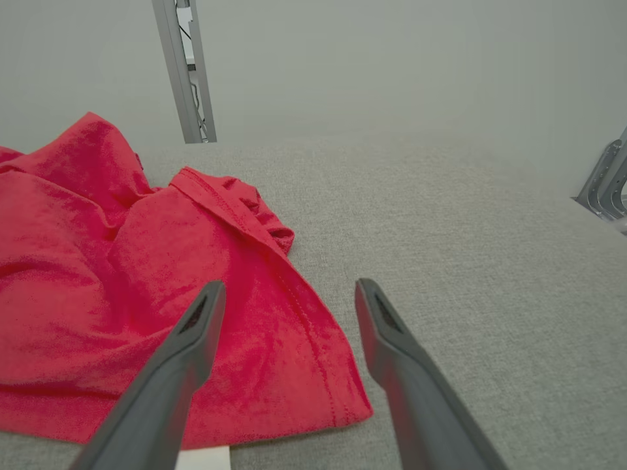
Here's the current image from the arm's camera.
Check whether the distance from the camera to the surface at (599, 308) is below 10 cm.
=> no
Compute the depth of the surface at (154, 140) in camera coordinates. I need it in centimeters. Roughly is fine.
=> 65 cm
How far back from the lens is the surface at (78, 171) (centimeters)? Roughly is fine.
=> 21 cm
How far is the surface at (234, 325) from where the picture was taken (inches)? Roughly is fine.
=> 6 in
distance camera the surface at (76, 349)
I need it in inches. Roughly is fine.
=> 5 in
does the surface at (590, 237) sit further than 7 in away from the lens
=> yes
